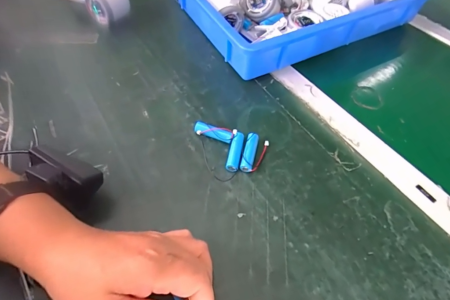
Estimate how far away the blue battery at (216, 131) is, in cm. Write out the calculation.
Opposite edges: (194, 126), (232, 137)
Actual span ~ 5.1 cm
Apparent span = sqrt((232 - 194)**2 + (137 - 126)**2) = 40 px
Focal length ~ 280 px
Depth = focal length * actual span / apparent span = 280 * 5.1 / 40 = 35.7 cm
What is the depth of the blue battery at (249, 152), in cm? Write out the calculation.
Opposite edges: (254, 133), (245, 172)
Actual span ~ 4.9 cm
Apparent span = sqrt((254 - 245)**2 + (172 - 133)**2) = 40 px
Depth = focal length * actual span / apparent span = 280 * 4.9 / 40 = 34.3 cm
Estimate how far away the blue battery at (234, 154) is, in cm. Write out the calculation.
Opposite edges: (240, 132), (230, 171)
Actual span ~ 4.9 cm
Apparent span = sqrt((240 - 230)**2 + (171 - 132)**2) = 40 px
Depth = focal length * actual span / apparent span = 280 * 4.9 / 40 = 34.3 cm
